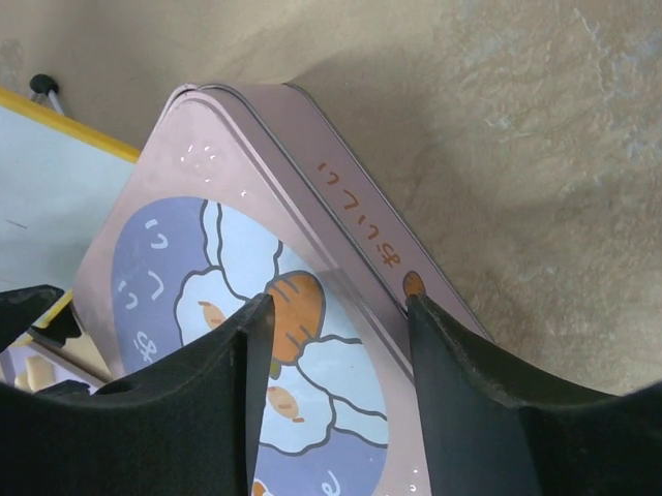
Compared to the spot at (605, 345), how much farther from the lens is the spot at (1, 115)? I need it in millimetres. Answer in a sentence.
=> The spot at (1, 115) sits 31 millimeters further back.
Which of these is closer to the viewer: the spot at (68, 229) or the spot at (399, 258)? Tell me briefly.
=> the spot at (399, 258)
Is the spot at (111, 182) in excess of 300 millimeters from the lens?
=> no
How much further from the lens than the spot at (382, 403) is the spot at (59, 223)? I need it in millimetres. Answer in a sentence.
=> The spot at (59, 223) sits 115 millimeters further back.
